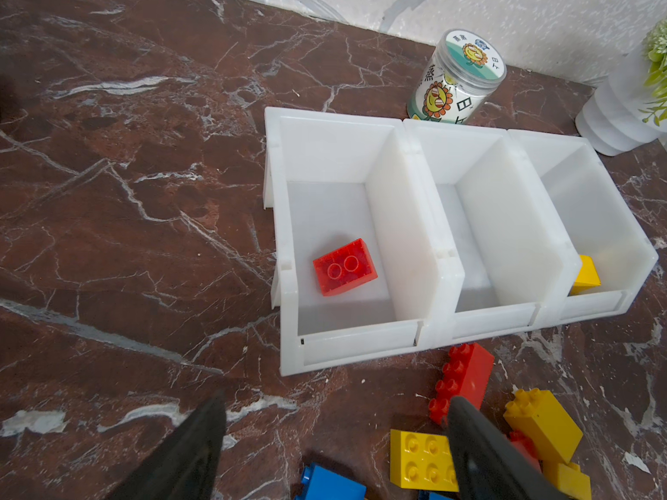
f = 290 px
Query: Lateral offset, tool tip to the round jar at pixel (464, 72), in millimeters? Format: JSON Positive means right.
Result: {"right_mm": 144}
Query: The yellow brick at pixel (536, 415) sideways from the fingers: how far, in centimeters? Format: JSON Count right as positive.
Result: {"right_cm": 16.5}
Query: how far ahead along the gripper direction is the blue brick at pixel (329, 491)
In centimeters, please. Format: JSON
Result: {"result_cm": 4.3}
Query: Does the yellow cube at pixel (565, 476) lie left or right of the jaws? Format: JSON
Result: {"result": "right"}
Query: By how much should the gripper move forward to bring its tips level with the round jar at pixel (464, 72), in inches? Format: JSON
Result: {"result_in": 11.7}
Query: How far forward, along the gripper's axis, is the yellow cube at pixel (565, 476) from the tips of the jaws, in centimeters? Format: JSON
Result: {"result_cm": 7.0}
